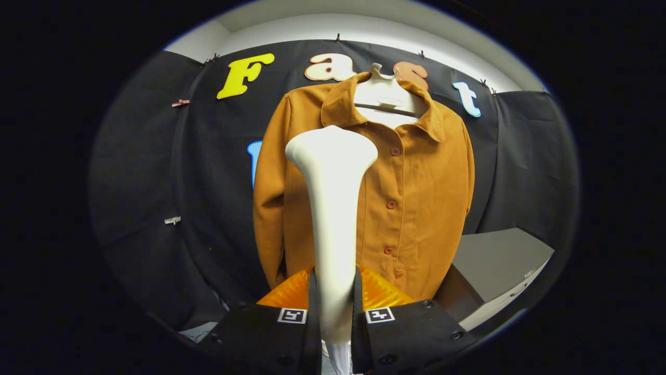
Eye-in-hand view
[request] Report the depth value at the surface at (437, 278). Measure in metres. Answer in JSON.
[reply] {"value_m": 0.29}
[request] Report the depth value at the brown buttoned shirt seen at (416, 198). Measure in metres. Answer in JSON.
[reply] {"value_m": 0.28}
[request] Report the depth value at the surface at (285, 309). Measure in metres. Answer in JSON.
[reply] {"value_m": 0.07}
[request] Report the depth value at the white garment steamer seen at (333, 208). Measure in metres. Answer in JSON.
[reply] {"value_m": 0.11}
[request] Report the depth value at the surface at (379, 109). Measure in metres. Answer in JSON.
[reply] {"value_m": 0.27}
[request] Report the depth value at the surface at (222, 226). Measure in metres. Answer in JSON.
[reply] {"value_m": 0.67}
